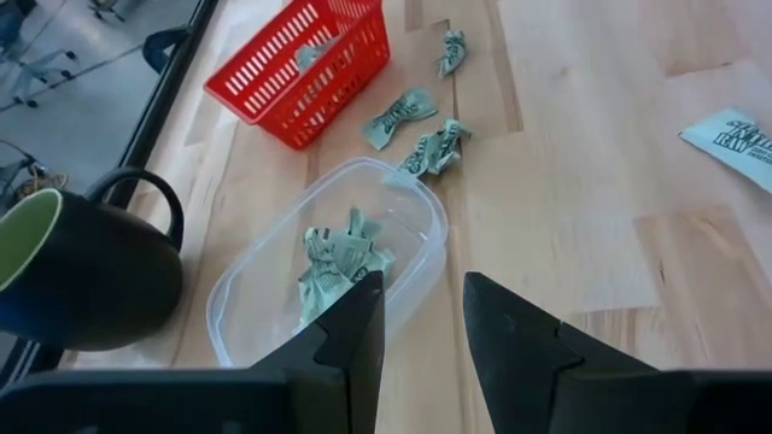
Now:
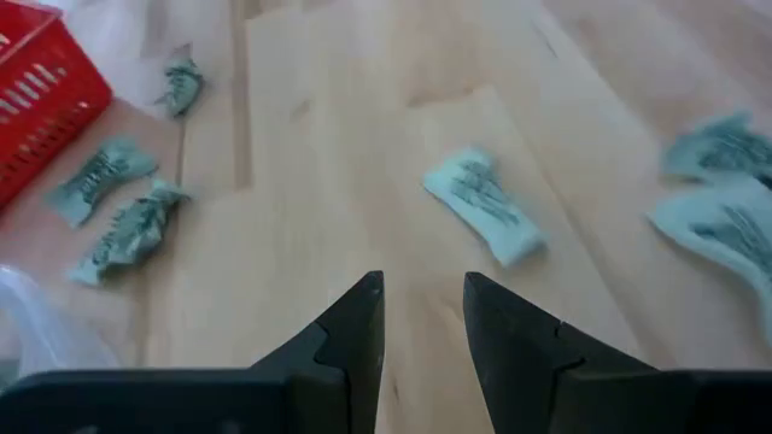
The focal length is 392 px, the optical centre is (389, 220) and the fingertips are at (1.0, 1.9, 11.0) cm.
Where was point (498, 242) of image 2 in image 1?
[765, 180]
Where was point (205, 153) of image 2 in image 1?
[477, 104]
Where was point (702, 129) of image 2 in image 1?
out of view
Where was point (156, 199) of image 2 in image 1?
[454, 131]
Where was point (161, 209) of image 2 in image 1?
[455, 139]
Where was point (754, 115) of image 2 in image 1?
out of view
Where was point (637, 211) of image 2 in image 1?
out of view
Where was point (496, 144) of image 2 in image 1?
[756, 108]
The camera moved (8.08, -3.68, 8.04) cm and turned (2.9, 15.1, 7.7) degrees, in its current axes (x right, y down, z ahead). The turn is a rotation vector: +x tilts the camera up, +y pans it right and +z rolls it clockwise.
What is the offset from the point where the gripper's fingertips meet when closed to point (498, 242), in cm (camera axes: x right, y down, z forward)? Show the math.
Match in image 1: (765, 180)
Lens distortion: small
Without the rotation = (765, 180) rotated by (-2.9, -15.1, -7.7) degrees = (597, 170)
Disparity in x = 597 − 498 = 99 px
Pixels from centre = 597 − 389 = 208 px
Depth = (focal length × move right − pixels from centre × move ahead) / disparity = (392 × 8.08 − 208 × 8.04) / 99 = (3167.36 − 1672.32) / 99 = 1495.04 / 99 = 15.1 cm
Right of the camera = (x − centre x) × depth / focal length = (498 − 389) × 15.1 / 392 = 4.2 cm
Down from the camera = (y − centre y) × depth / focal length = (242 − 220) × 15.1 / 392 = 0.8 cm
From the fingertips = (right, down, depth) − fingertips = (4.2, 0.8, 15.1) − (1.0, 1.9, 11.0) = (3.2, -1.1, 4.1) cm
Between the fingers? no
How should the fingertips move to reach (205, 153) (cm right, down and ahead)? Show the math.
Match in image 1: (477, 104)
Lens distortion: small
Without the rotation = (477, 104) rotated by (-2.9, -15.1, -7.7) degrees = (358, 124)
Disparity in x = 358 − 205 = 153 px
Pixels from centre = 358 − 389 = -31 px
Depth = (focal length × move right − pixels from centre × move ahead) / disparity = (392 × 8.08 − (-31) × 8.04) / 153 = (3167.36 − (-249.24)) / 153 = 3416.6 / 153 = 22.3 cm
Right of the camera = (x − centre x) × depth / focal length = (205 − 389) × 22.3 / 392 = -10.5 cm
Down from the camera = (y − centre y) × depth / focal length = (153 − 220) × 22.3 / 392 = -3.8 cm
From the fingertips = (right, down, depth) − fingertips = (-10.5, -3.8, 22.3) − (1.0, 1.9, 11.0) = (-11.5, -5.7, 11.3) cm
Between the fingers? no
